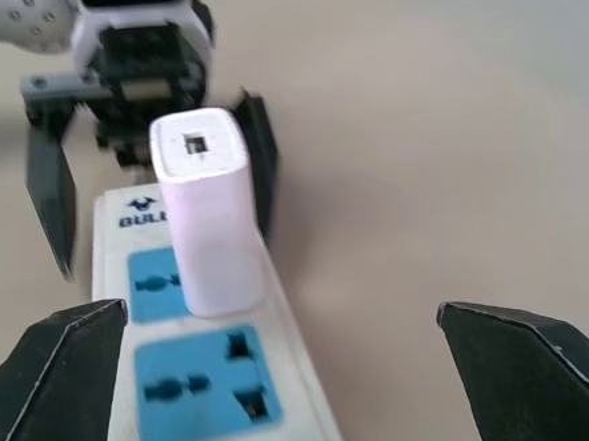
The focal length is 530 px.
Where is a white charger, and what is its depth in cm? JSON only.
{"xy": [207, 208], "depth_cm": 14.1}
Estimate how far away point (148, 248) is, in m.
0.19
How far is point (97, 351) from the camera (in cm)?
8.6
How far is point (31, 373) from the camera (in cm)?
6.7
